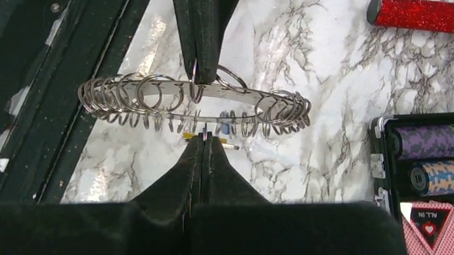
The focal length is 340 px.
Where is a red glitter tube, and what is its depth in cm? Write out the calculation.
Position in the image: (386, 11)
Opposite edges: (429, 29), (431, 1)
Size in pixels = sqrt((431 - 429)**2 + (29 - 1)**2) = 28 px
Physical size ~ 3.6 cm
Distance from the camera = focal length * physical size / size in pixels = 340 * 3.6 / 28 = 43.7 cm
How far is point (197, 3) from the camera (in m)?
0.134
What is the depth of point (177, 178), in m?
0.097
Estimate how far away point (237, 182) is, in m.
0.093
